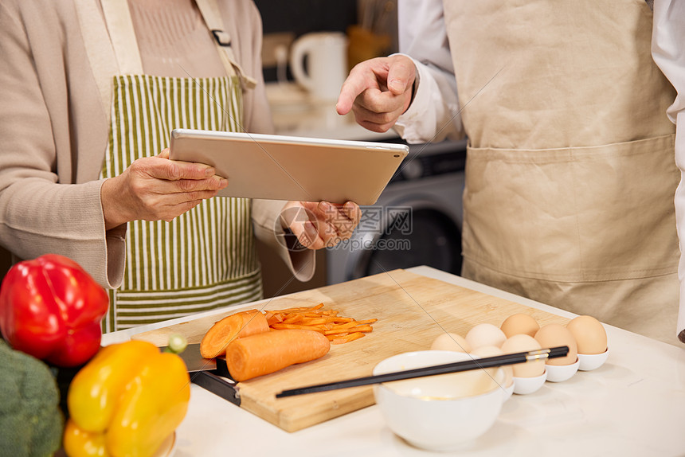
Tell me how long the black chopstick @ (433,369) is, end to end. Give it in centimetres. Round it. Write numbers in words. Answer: twenty-seven centimetres
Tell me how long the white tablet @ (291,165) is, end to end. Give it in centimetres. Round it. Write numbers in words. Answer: twenty-four centimetres
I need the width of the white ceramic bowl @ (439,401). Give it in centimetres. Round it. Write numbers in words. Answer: eleven centimetres
